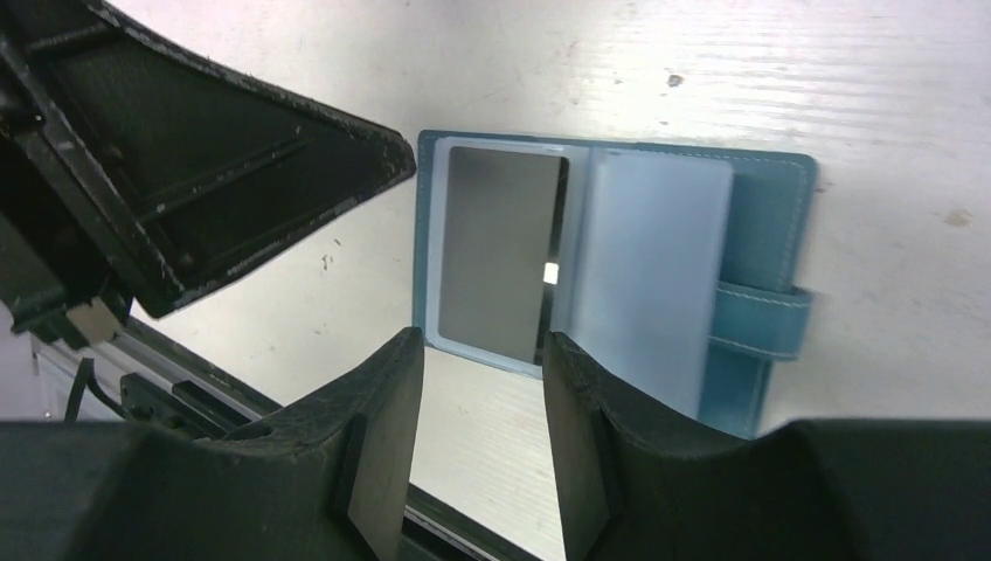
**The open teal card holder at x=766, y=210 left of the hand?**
no

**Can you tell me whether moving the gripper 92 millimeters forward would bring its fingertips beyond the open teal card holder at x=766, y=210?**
yes

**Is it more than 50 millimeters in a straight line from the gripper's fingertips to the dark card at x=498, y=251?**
yes

